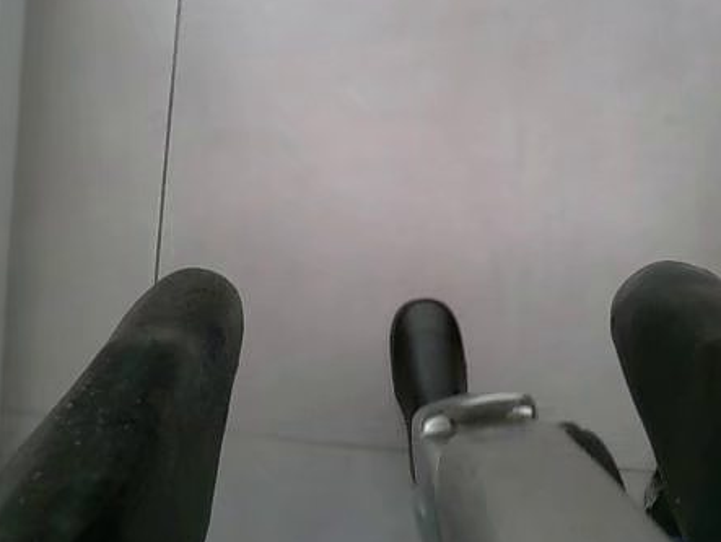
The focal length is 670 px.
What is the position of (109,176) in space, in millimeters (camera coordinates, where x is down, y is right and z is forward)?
(-90, -238, 642)

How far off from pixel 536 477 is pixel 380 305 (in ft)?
1.365

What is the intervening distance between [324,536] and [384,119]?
0.411 meters

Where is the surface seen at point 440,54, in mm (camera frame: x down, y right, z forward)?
(-203, 75, 620)

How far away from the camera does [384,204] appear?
0.634m

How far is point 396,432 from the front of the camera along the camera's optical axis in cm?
65.1

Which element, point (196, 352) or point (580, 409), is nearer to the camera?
point (196, 352)

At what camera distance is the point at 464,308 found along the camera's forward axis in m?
0.641

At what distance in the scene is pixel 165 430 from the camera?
6.7cm

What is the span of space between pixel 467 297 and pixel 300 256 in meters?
0.166

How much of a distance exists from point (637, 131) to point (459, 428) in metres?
0.403

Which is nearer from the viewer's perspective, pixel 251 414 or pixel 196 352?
pixel 196 352

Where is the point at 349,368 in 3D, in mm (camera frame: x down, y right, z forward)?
(95, -11, 648)

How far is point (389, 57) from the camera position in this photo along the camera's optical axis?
622 mm

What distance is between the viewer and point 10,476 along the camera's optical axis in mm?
60

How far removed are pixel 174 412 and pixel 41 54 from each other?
66.4 cm

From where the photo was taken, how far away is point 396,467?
652 millimetres

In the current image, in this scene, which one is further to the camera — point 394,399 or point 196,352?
point 394,399

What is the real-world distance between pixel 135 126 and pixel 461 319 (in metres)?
0.362

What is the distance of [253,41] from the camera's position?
0.626 meters

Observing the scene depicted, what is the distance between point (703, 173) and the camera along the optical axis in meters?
0.625
